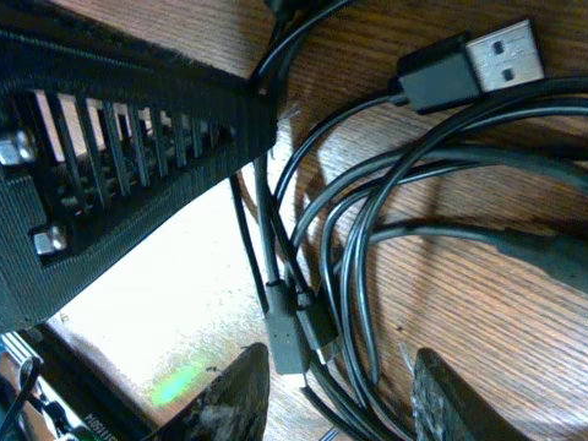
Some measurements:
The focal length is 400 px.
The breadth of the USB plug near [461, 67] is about 14 mm.
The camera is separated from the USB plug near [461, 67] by 86 mm.
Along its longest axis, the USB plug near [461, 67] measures 33 mm.
